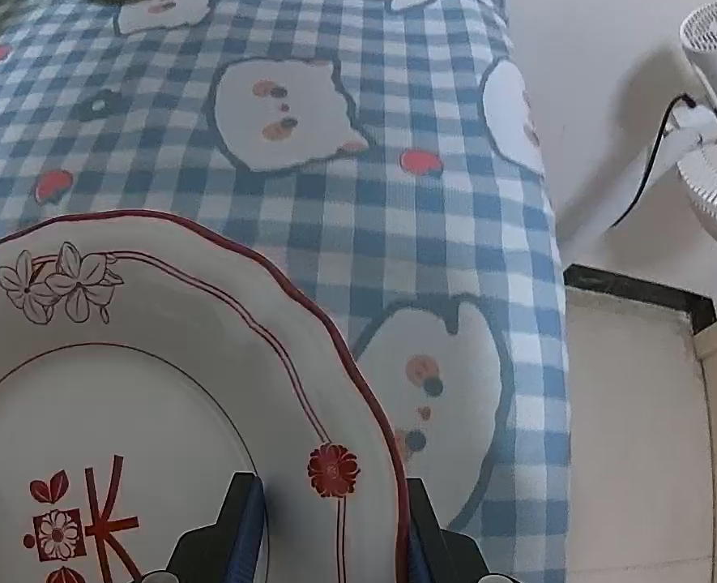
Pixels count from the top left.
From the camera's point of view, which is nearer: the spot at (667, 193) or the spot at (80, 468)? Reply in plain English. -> The spot at (80, 468) is in front.
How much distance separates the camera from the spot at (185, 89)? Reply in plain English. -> 0.265 meters.
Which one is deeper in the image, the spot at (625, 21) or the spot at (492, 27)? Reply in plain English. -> The spot at (625, 21) is more distant.
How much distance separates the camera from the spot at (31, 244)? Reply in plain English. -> Close to 0.125 meters.
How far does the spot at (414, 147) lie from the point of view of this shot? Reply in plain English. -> About 0.259 meters.
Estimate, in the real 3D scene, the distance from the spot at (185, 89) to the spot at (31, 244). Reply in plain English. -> It comes to 0.175 meters.
